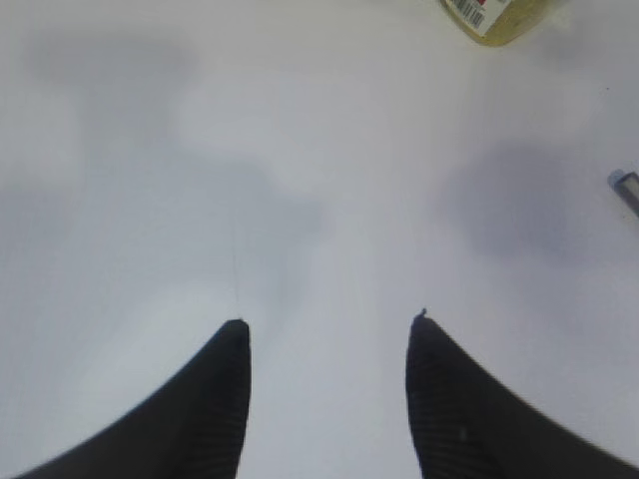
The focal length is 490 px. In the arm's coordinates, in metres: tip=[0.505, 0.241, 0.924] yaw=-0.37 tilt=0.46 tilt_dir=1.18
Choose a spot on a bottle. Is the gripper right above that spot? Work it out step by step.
Bottle: at (493, 22)
Spot straight below the gripper: (322, 306)
Offset right in the image: about 0.089 m
Offset up in the image: about 0.152 m
Image right, in the arm's axes = (cos(yaw), sin(yaw)) = (cos(-0.37), sin(-0.37)) = (0.932, -0.362)
Image up, in the arm's axes = (-sin(yaw), cos(yaw)) = (0.362, 0.932)
Move = offset right * image right + offset up * image up = 0.089 * (0.932, -0.362) + 0.152 * (0.362, 0.932) = (0.138, 0.109) m
Goal = tip + move = (0.505, 0.241) + (0.138, 0.109) = (0.643, 0.350) m
Length of the move = sqrt(0.138^2 + 0.109^2) = 0.176 m
Lined up (within 0.02 m)? 0.176 >= 0.02, so no
